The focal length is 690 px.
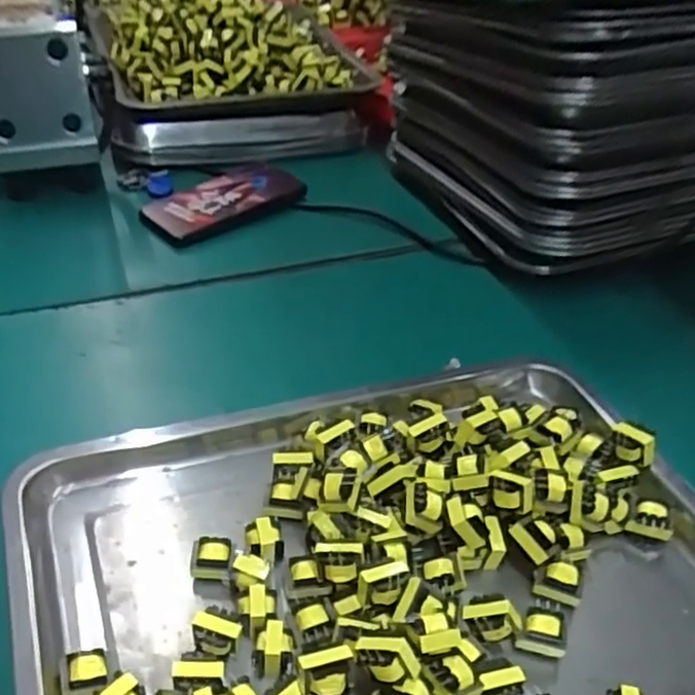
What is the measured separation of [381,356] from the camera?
60.9 centimetres

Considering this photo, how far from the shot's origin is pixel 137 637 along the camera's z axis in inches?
12.83

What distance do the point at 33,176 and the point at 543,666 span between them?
25.45 inches

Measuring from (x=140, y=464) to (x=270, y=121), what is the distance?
20.08 inches

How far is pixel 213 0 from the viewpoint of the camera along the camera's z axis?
0.90 metres

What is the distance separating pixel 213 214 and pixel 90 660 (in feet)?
1.59

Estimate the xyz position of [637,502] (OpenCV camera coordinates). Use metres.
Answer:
(0.172, 0.098, 0.419)

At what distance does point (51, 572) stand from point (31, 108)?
51.8 centimetres

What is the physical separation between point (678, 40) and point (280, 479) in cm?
39.7

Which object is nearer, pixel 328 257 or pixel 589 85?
pixel 589 85

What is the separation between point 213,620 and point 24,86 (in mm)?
580

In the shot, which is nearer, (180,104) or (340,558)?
(340,558)

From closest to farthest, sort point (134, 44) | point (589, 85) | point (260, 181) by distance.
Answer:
point (589, 85) → point (260, 181) → point (134, 44)

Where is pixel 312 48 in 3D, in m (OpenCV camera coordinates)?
(-0.050, -0.330, 0.891)

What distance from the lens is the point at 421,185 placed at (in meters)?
0.75

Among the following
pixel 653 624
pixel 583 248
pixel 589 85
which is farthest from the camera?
pixel 583 248

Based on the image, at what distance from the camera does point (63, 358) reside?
1.694 feet

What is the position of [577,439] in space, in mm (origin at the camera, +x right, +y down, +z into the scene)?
(140, 63, 439)

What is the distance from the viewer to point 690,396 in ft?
1.98

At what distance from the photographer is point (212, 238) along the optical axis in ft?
2.18

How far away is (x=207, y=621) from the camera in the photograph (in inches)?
12.52

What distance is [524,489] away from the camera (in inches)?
15.18

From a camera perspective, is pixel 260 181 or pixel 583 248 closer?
pixel 583 248
